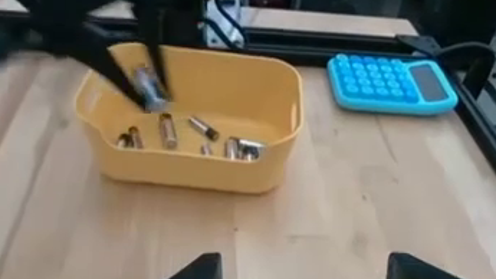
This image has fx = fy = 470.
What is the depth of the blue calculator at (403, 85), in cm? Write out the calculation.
Real span ≈ 16.3 cm
Opposite edges: (331, 81), (453, 89)
Apparent span = √((453 - 331)² + (89 - 81)²) = 122 px
Depth = focal length × real span / apparent span = 470 × 16.3 / 122 = 62.8 cm
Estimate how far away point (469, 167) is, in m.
0.54
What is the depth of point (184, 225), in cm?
42.8
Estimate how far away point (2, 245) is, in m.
0.39
